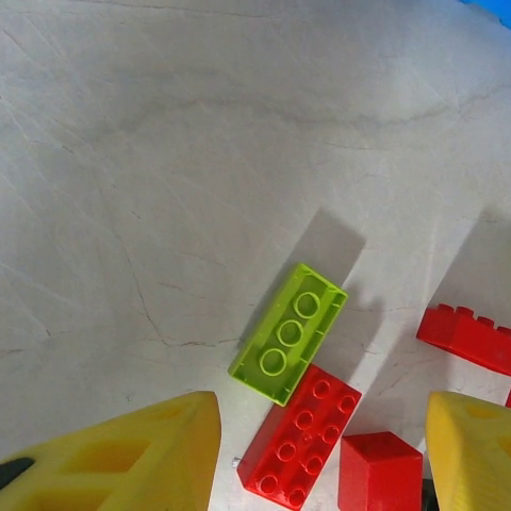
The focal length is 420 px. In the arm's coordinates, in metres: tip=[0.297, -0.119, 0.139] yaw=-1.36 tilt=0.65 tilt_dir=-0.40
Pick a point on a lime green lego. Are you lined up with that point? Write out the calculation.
Lime green lego: at (274, 359)
Where the gripper would land if lowered straight down: (221, 343)
Error right in the image ≈ 0.024 m
Error up in the image ≈ -0.007 m
Image right, in the arm's axes = (cos(yaw), sin(yaw)) = (cos(-1.36), sin(-1.36)) = (0.209, -0.978)
Image up, in the arm's axes = (-sin(yaw), cos(yaw)) = (0.978, 0.209)
Move = error right * image right + error up * image up = 0.024 * (0.209, -0.978) + (-0.007) * (0.978, 0.209) = (-0.002, -0.025) m
Goal = tip + move = (0.297, -0.119) + (-0.002, -0.025) = (0.295, -0.144) m
Distance to move = sqrt((-0.002)^2 + (-0.025)^2) = 0.025 m
Lined up (within 0.02 m)? 0.025 >= 0.02, so no
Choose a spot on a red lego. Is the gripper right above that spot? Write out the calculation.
Red lego: at (287, 452)
Where the gripper would land if lowered straight down: (221, 343)
Error right in the image ≈ 0.028 m
Error up in the image ≈ -0.050 m
Image right, in the arm's axes = (cos(yaw), sin(yaw)) = (cos(-1.36), sin(-1.36)) = (0.209, -0.978)
Image up, in the arm's axes = (-sin(yaw), cos(yaw)) = (0.978, 0.209)
Move = error right * image right + error up * image up = 0.028 * (0.209, -0.978) + (-0.050) * (0.978, 0.209) = (-0.043, -0.038) m
Goal = tip + move = (0.297, -0.119) + (-0.043, -0.038) = (0.254, -0.157) m
Distance to move = sqrt((-0.043)^2 + (-0.038)^2) = 0.057 m
Lined up (within 0.02 m)? 0.057 >= 0.02, so no
